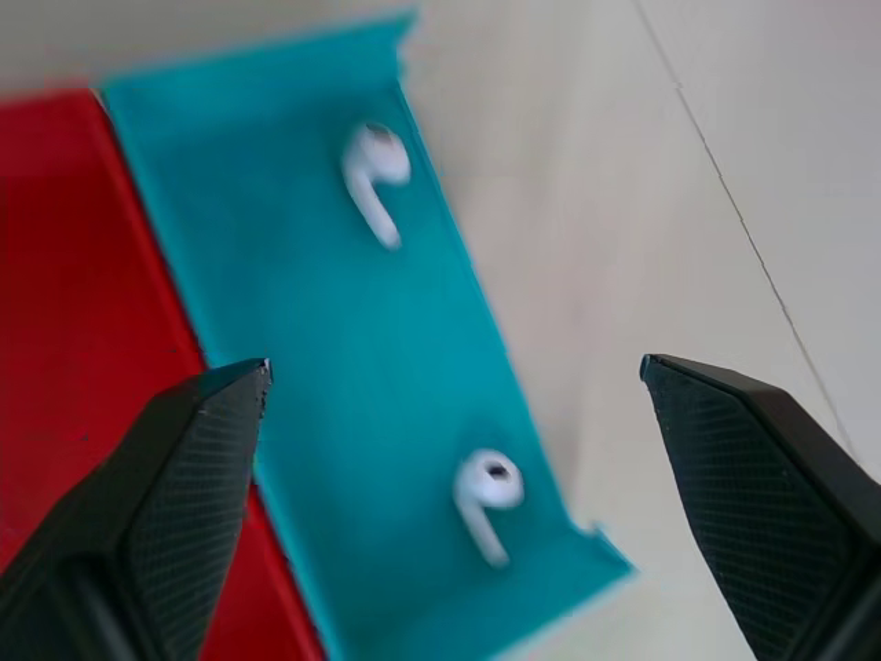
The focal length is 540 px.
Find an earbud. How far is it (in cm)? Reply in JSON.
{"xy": [375, 157], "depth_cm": 17.4}
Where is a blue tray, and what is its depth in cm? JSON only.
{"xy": [395, 382], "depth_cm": 18.0}
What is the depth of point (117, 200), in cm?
15.4
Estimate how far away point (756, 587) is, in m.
0.071
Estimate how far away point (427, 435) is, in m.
0.181
